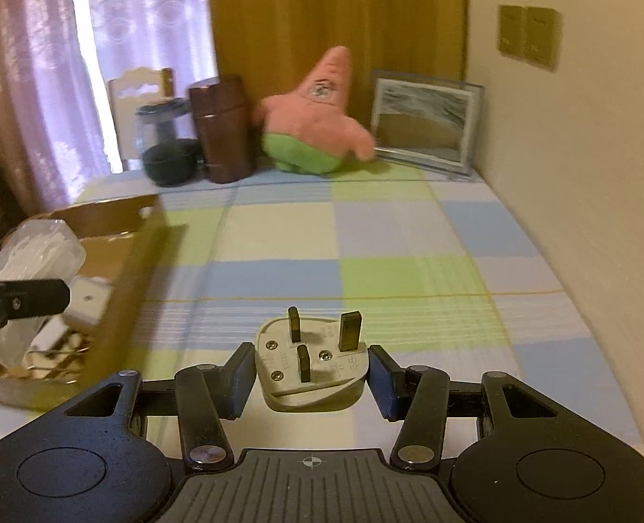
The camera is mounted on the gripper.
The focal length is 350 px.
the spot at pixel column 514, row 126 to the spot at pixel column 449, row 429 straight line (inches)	18.4
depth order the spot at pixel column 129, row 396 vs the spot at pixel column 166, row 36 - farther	spot at pixel column 166, row 36
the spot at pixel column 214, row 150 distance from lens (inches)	23.9
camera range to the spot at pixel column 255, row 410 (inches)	11.4
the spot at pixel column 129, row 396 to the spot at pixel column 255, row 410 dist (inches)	9.5
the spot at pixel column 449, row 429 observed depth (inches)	9.6
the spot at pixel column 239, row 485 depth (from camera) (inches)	1.9
